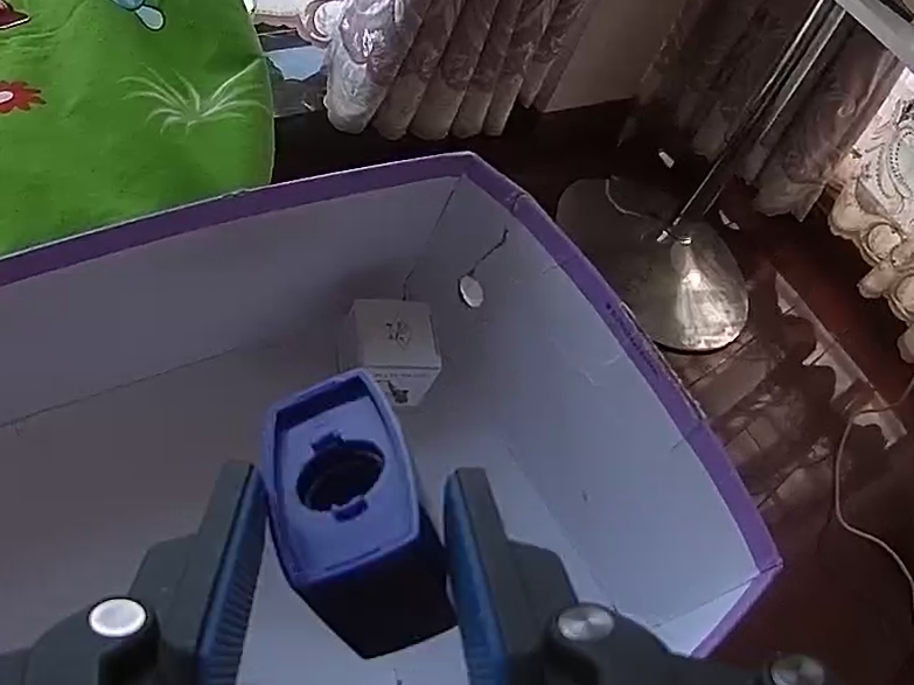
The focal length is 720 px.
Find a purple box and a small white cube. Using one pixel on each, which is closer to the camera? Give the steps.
Purple box: pixel (592, 282), depth ≈ 31.3 cm
Small white cube: pixel (396, 341), depth ≈ 35.6 cm
Comparison: 31.3 < 35.6
Closer: purple box
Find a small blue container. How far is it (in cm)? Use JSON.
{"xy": [353, 504], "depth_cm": 11.6}
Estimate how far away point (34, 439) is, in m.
0.31
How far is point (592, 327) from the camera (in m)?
0.32
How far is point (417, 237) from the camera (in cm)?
37.6
